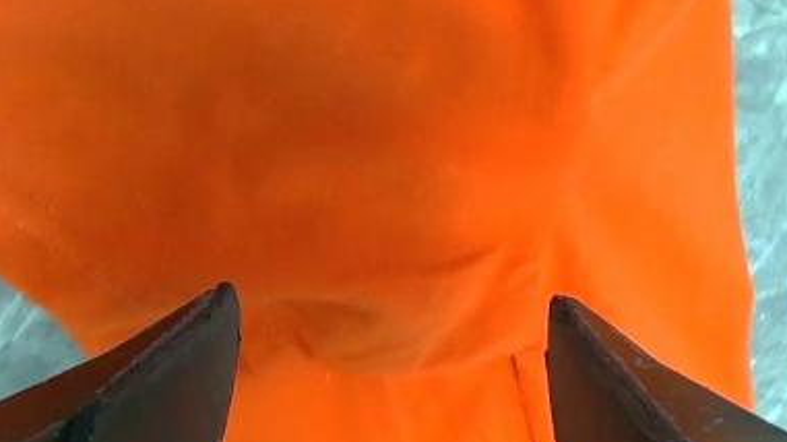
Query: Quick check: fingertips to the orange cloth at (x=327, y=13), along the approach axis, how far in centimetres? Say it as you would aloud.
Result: Seven centimetres
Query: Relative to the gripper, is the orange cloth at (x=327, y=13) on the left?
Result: Yes
